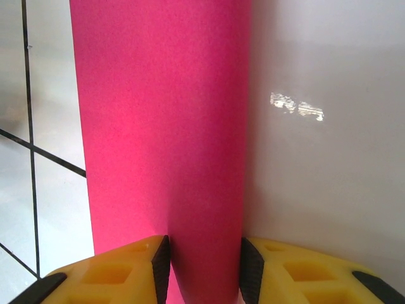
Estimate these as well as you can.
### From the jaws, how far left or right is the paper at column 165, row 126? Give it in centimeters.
Left 1.4 centimeters

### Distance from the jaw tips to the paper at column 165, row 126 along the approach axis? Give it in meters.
About 0.010 meters

